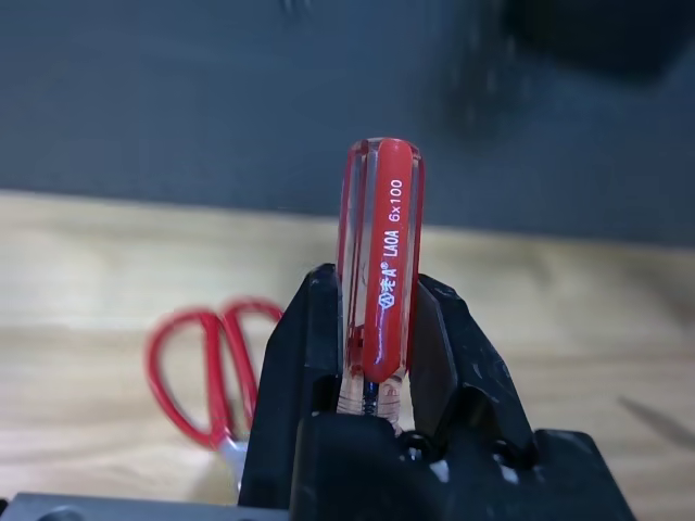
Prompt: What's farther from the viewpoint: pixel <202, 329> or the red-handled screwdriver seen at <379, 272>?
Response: Probably pixel <202, 329>.

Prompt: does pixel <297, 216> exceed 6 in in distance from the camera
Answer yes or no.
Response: Yes.

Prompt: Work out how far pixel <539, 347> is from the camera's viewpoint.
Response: Roughly 31.0 cm from the viewpoint.

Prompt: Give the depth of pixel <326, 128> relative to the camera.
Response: Somewhere near 26.8 cm.

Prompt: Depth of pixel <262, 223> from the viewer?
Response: 32.7 cm.

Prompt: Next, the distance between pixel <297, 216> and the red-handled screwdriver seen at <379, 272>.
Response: About 23.1 cm, straight-line.

